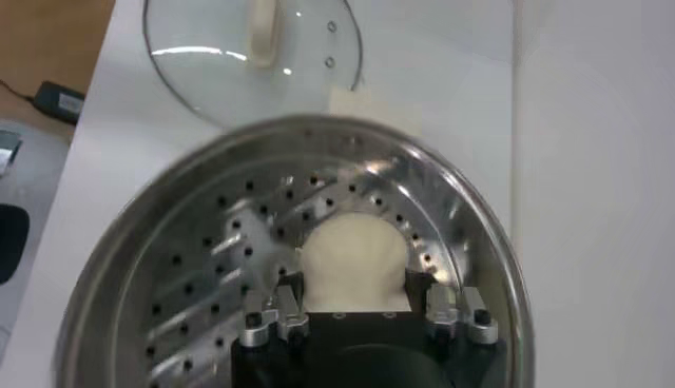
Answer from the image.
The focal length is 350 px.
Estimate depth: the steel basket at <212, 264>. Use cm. around 26.5 centimetres
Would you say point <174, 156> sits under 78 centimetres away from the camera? yes
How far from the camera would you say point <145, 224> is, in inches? around 8.9 inches
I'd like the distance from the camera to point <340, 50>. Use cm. around 50.1 centimetres
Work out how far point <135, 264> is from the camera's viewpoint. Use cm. around 23.9 centimetres
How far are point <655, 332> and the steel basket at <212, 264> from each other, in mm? around 469 millimetres
